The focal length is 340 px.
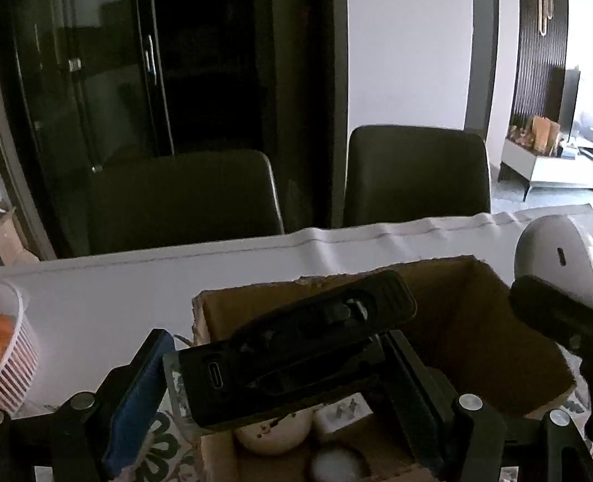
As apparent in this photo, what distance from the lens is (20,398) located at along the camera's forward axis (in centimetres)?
26.1

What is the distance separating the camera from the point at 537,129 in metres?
2.020

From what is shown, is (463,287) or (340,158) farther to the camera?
(340,158)

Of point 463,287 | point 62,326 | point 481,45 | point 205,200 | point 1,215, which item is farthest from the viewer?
point 481,45

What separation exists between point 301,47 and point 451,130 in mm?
877

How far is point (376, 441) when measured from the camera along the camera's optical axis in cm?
25.3

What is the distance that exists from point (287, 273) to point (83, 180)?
133.2 cm

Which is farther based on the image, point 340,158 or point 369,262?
point 340,158

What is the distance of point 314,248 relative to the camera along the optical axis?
1.707ft

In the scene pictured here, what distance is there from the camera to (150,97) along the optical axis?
1174 millimetres

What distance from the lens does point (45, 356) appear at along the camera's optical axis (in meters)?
0.332

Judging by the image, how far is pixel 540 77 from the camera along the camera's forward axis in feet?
6.571

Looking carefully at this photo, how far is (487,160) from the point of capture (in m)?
0.731

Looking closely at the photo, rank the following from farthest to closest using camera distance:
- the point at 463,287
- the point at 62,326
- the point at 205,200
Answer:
1. the point at 205,200
2. the point at 62,326
3. the point at 463,287

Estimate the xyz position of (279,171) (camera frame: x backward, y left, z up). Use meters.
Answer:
(-1.608, 0.082, 0.335)

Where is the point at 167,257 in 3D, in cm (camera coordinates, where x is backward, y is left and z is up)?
(-50.5, 20.2, -2.6)

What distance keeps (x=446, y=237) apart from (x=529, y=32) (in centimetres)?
257.7

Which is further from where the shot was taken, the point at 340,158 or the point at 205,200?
the point at 340,158

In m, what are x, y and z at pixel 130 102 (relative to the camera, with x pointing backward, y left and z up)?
(-1.180, 0.668, 0.574)

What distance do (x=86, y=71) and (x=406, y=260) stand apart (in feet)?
4.497

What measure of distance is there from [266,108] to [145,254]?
3.661 ft

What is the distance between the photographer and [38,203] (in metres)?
1.288

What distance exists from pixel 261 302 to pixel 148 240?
40.8 cm
